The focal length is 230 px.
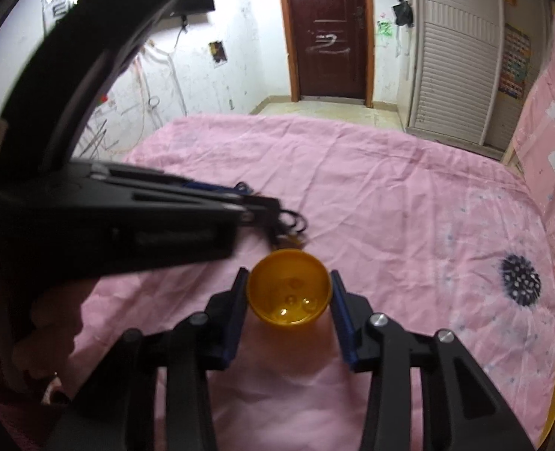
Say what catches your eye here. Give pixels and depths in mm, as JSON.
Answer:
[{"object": "orange plastic cup", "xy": [289, 291], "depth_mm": 115}]

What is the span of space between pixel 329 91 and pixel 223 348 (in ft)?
8.831

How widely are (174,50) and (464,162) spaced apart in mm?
1557

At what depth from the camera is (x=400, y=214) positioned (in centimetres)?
16.3

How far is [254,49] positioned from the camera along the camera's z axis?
1.872 meters

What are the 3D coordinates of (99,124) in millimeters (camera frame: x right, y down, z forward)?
(-827, -457, 753)

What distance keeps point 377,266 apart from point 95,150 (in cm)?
116.5

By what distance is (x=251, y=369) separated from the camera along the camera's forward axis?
10.7cm

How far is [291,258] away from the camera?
4.59 inches

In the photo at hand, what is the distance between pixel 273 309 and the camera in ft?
0.367

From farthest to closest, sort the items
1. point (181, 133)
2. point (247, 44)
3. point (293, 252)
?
1. point (247, 44)
2. point (181, 133)
3. point (293, 252)

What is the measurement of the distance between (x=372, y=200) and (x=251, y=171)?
118 millimetres

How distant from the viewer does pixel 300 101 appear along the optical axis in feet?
7.749

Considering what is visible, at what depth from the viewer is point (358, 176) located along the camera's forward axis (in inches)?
7.76

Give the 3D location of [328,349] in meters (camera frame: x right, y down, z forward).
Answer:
(0.027, 0.067, 0.110)

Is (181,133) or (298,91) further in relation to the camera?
(298,91)

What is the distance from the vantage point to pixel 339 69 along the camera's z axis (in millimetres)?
1985

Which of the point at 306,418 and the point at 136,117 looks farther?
the point at 136,117
